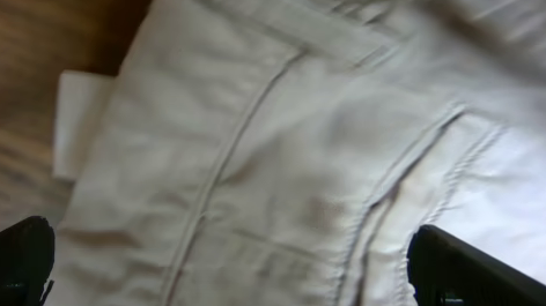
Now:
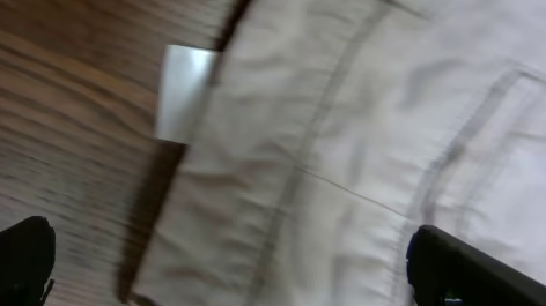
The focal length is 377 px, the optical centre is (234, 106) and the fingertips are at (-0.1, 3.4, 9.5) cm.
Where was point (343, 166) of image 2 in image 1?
[258, 214]
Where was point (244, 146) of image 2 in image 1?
[136, 197]
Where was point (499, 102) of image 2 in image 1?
[440, 139]
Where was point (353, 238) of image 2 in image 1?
[275, 295]
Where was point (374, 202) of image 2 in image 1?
[298, 253]
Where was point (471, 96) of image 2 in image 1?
[409, 133]
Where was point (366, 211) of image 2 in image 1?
[288, 263]
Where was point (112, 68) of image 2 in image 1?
[18, 128]
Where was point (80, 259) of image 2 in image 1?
out of view
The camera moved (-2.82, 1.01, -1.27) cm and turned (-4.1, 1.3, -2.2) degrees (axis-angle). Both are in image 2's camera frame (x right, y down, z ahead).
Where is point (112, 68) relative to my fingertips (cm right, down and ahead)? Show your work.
Same point in image 1: (18, 128)
Lens distortion: small
Corrected for the turn = (18, 128) rotated by (4.1, -1.3, 2.2) degrees = (6, 93)
Disparity in x = 6 − 112 = -106 px
Pixels from centre = 6 − 234 = -228 px
Depth = (focal length × move right − pixels from centre × move ahead) ÷ disparity = (377 × (-2.82) − (-228) × (-1.27)) ÷ (-106) = (-1063.14 − 289.56) ÷ (-106) = -1352.7 ÷ (-106) = 12.8 cm
Right of the camera = (x − centre x) × depth ÷ focal length = (112 − 234) × 12.8 ÷ 377 = -4.1 cm
Down from the camera = (y − centre y) × depth ÷ focal length = (68 − 106) × 12.8 ÷ 377 = -1.3 cm
Offset = (right, down, depth) − fingertips = (-4.1, -1.3, 12.8) − (-0.1, 3.4, 9.5) = (-4.0, -4.7, 3.3) cm
Between the fingers? no
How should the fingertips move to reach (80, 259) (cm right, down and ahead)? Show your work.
Same point in image 1: out of view, so can't triangulate
Depth by eye ≈ 15.4 cm
Right of the camera = (x − centre x) × depth ÷ focal length = (80 − 234) × 15.4 ÷ 377 = -6.3 cm
Down from the camera = (y − centre y) × depth ÷ focal length = (259 − 106) × 15.4 ÷ 377 = 6.2 cm
Offset = (right, down, depth) − fingertips = (-6.3, 6.2, 15.4) − (-0.1, 3.4, 9.5) = (-6.2, 2.8, 5.9) cm
Between the fingers? no
